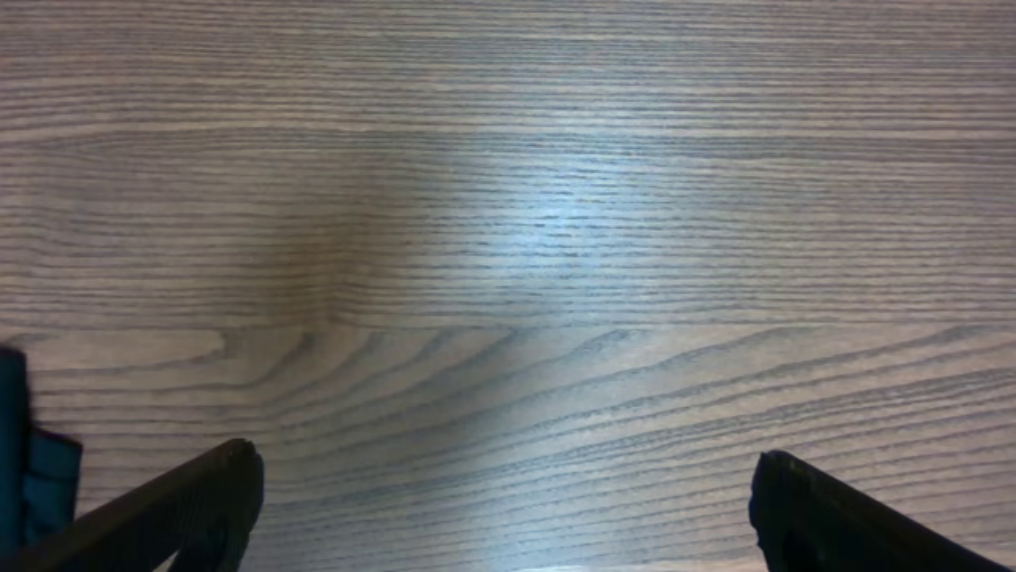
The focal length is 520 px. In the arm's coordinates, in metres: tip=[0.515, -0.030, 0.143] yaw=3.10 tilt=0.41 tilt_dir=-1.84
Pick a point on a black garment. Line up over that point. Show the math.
Black garment: pixel (40, 455)
Going straight down, the gripper lands at: (477, 341)
Error right in the image ≈ -0.188 m
Error up in the image ≈ -0.048 m
Image right, in the arm's axes = (cos(yaw), sin(yaw)) = (cos(3.10), sin(3.10)) = (-0.999, 0.042)
Image up, in the arm's axes = (-sin(yaw), cos(yaw)) = (-0.042, -0.999)
Move = error right · image right + error up · image up = -0.188 · (-0.999, 0.042) + (-0.048) · (-0.042, -0.999) = (0.190, 0.040) m
Goal = tip + move = (0.515, -0.030) + (0.190, 0.040) = (0.705, 0.010) m
Length of the move = √(0.190² + 0.040²) = 0.194 m
Lined up before moving (within 0.02 m)? 0.194 ≥ 0.02, so no
